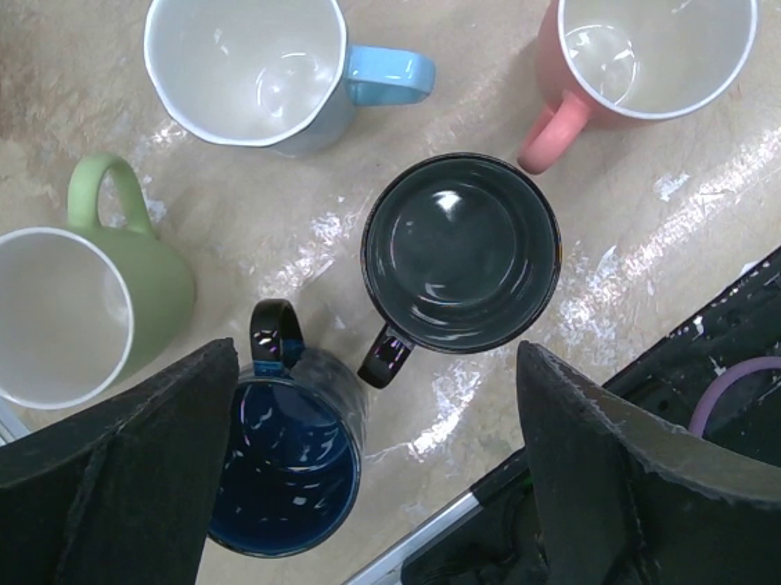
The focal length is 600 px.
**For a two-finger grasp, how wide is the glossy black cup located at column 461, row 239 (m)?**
Approx. 0.087 metres.

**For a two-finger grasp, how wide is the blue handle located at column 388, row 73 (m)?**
Approx. 0.037 metres.

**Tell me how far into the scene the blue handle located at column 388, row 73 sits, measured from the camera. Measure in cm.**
Approx. 24.8 centimetres.

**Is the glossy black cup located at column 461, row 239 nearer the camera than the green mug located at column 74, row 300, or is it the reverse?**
The glossy black cup.

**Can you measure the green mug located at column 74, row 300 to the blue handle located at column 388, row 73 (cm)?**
Approx. 22.3 centimetres.

